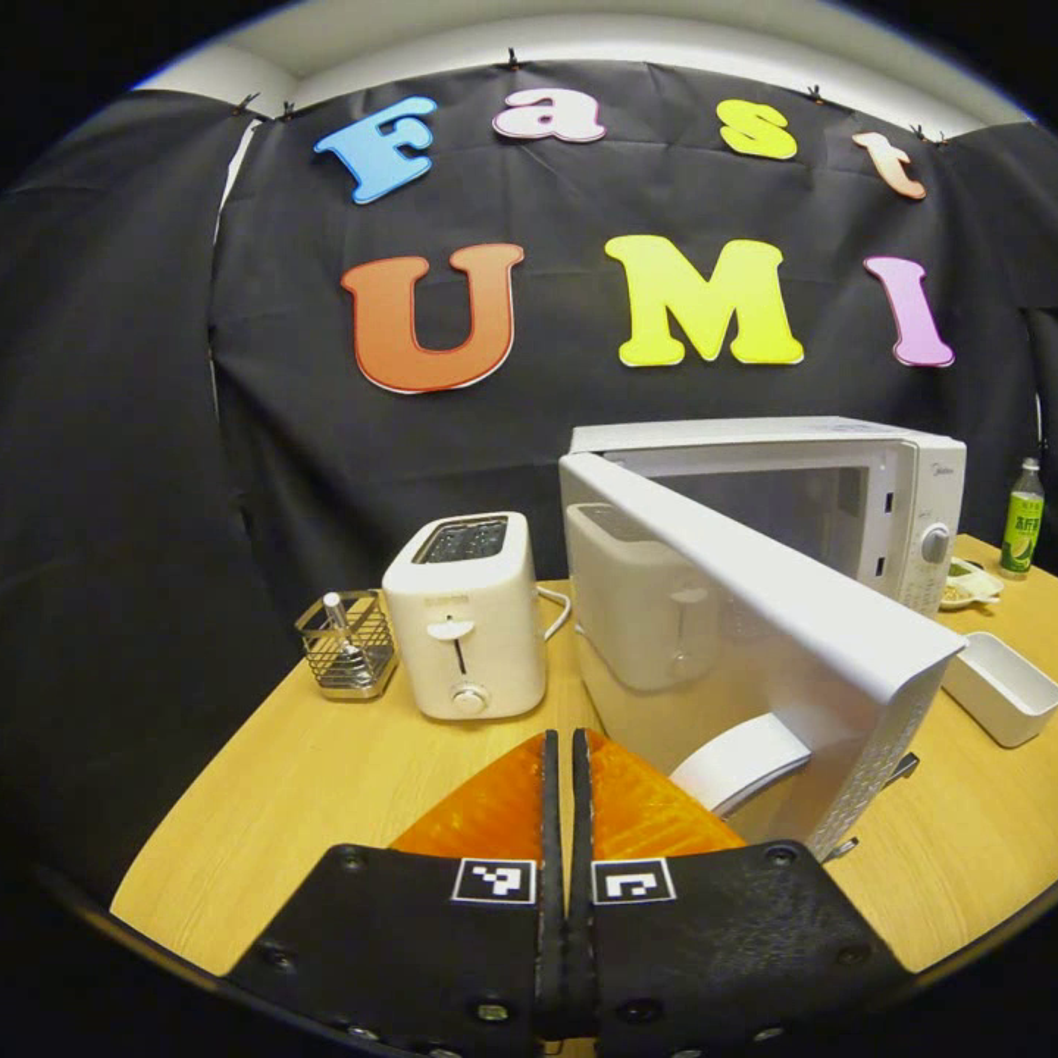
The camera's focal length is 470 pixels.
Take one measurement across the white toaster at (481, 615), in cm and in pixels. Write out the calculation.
Physical size ~ 12.3 cm
Edge pixels: (393, 630), (537, 607)
Size in the image = sqrt((537 - 393)**2 + (630 - 607)**2) = 146 px
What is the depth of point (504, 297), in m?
0.682
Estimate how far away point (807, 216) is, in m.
0.673
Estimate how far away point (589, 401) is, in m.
0.750
